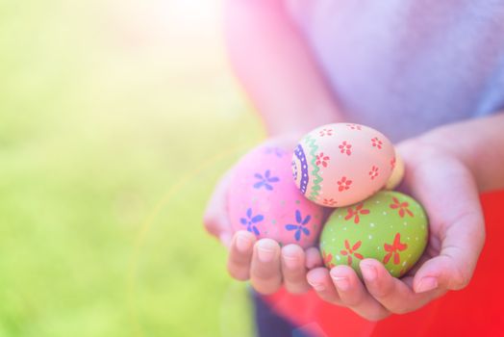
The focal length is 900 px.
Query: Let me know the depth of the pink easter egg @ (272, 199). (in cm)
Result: 45.2
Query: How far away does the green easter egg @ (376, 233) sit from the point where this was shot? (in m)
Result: 0.432
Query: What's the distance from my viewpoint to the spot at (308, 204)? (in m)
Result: 0.457
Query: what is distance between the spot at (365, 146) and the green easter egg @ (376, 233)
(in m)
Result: 0.042
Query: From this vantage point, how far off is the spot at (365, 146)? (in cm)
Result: 43.0
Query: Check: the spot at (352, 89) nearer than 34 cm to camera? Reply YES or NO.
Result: NO.
